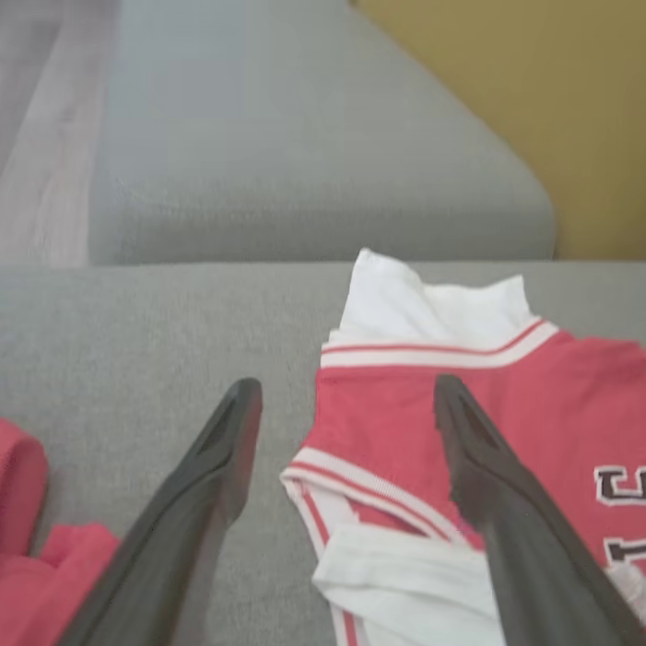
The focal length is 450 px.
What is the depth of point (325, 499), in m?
0.201
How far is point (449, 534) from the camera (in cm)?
19.8
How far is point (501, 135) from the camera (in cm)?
72.3
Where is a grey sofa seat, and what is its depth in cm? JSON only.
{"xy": [293, 150], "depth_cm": 47.7}
